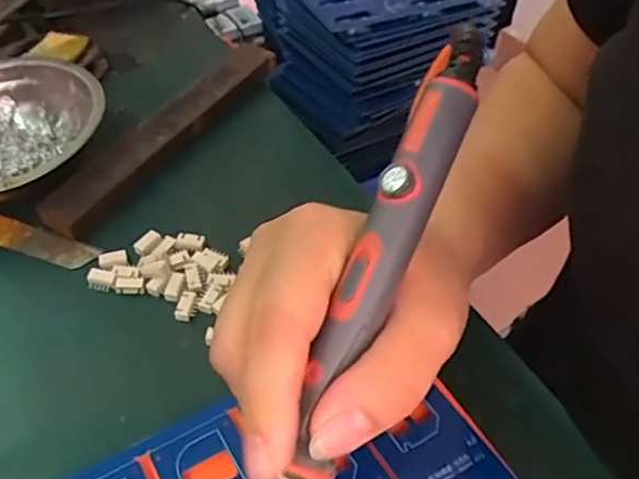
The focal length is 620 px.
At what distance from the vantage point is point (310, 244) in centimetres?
19.8

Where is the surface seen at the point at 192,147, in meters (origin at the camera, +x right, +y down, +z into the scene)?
(-0.083, -0.060, 0.399)

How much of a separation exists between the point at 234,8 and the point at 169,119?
2.298 ft

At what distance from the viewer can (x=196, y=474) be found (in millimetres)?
237

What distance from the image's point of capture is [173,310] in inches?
12.60

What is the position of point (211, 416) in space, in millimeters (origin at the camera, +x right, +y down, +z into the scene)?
(-46, 75, 255)

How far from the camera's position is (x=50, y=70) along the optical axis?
40.4 cm

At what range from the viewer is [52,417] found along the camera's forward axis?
273 mm

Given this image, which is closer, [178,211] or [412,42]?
[178,211]

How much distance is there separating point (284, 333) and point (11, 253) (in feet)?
0.778

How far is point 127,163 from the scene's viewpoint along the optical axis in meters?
0.373

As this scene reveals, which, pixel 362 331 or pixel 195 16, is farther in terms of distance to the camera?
pixel 195 16

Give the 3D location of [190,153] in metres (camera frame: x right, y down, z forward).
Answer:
(-0.084, -0.056, 0.396)

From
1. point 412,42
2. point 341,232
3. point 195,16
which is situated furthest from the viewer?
point 412,42

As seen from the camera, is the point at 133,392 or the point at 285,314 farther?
the point at 133,392

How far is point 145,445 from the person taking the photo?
9.60 inches

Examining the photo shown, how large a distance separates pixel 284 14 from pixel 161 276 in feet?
1.837

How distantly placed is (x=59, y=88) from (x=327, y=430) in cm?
32.9

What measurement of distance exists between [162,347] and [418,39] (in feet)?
1.710

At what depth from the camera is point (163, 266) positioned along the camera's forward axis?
32.4cm

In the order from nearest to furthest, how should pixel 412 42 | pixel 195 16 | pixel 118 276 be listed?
pixel 118 276, pixel 195 16, pixel 412 42

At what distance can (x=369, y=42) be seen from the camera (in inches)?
26.65

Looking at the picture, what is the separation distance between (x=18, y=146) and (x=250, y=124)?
6.05 inches
